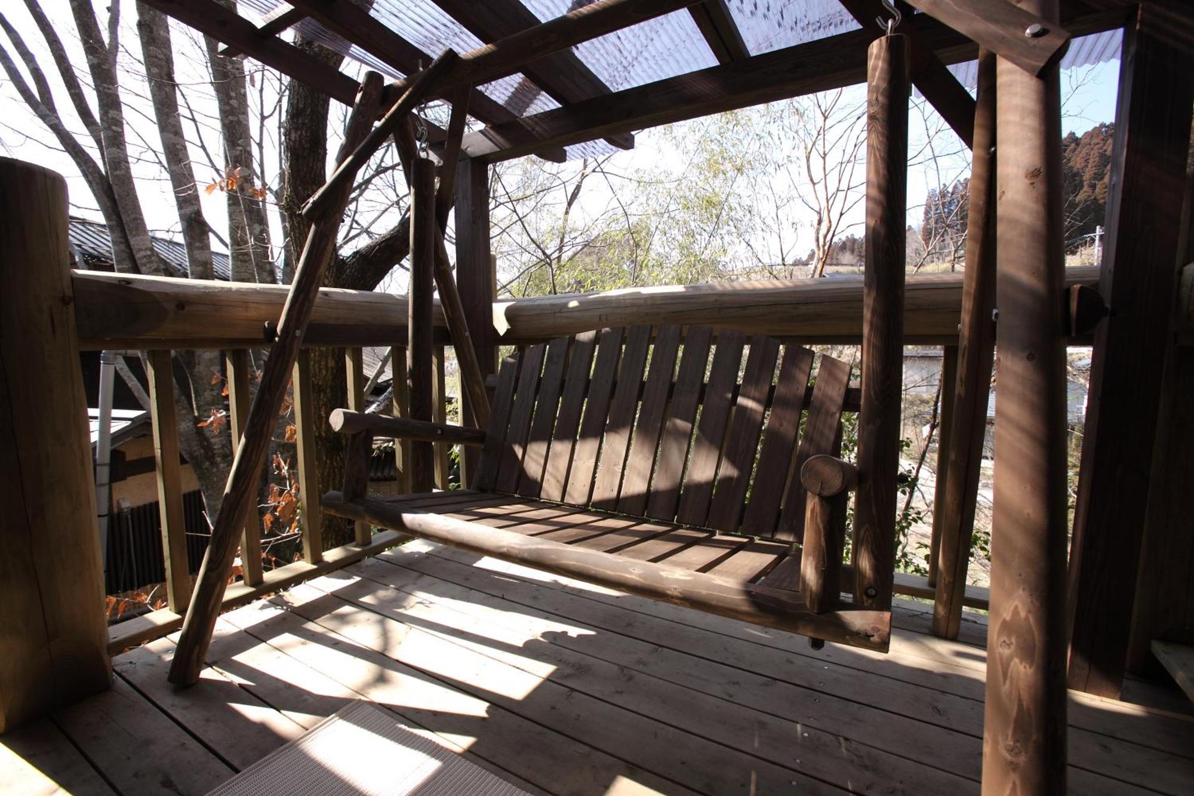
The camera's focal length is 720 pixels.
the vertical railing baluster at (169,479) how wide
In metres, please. 0.06 metres
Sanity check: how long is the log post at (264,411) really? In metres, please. 1.55 metres
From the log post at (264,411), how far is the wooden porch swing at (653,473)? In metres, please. 0.99 metres
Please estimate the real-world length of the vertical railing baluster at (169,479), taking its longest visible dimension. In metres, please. 0.68 metres
